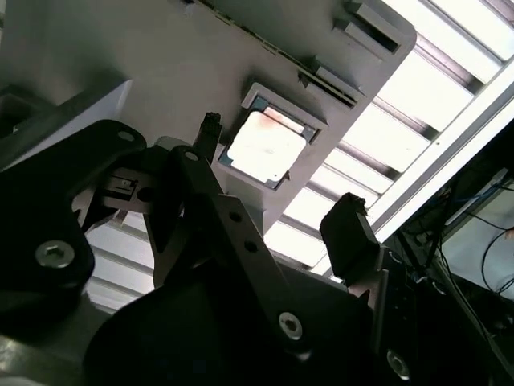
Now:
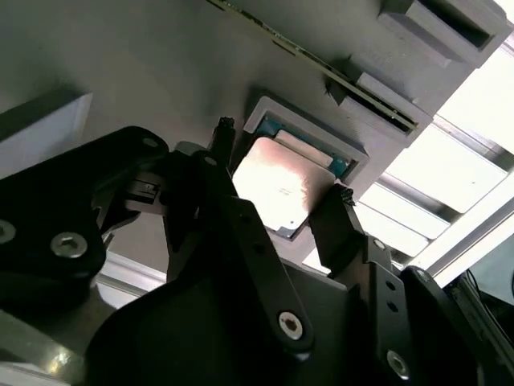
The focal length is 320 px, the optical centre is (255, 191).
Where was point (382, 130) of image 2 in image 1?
[335, 106]
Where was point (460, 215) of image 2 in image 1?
[400, 174]
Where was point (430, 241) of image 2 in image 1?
[379, 195]
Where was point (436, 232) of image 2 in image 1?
[384, 187]
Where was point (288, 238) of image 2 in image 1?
[273, 188]
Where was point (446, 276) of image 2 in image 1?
[394, 223]
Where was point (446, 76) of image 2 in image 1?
[380, 70]
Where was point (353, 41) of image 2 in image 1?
[316, 46]
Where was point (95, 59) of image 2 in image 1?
[137, 56]
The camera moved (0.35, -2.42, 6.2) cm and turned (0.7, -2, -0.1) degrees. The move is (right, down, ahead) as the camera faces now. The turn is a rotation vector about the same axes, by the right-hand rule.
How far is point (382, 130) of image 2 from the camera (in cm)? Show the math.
Same point in image 1: (335, 106)
Lens distortion: small
Corrected for the turn = (335, 106) rotated by (-0.7, 2, 0.1) degrees = (347, 110)
Disparity in x = 347 - 382 = -35 px
Pixels from centre = 347 - 255 = 92 px
Depth = (focal length * move right - pixels from centre * move ahead) / disparity = (320 * 0.35 - 92 * 6.2) / (-35) = (112 - 570.4) / (-35) = -458.4 / (-35) = 13.1 cm
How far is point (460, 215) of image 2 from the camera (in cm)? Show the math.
Same point in image 1: (400, 174)
Lens distortion: small
Corrected for the turn = (400, 174) rotated by (-0.7, 2, 0.1) degrees = (414, 178)
Disparity in x = 414 - 460 = -46 px
Pixels from centre = 414 - 255 = 159 px
Depth = (focal length * move right - pixels from centre * move ahead) / disparity = (320 * 0.35 - 159 * 6.2) / (-46) = (112 - 985.8) / (-46) = -873.8 / (-46) = 19.0 cm
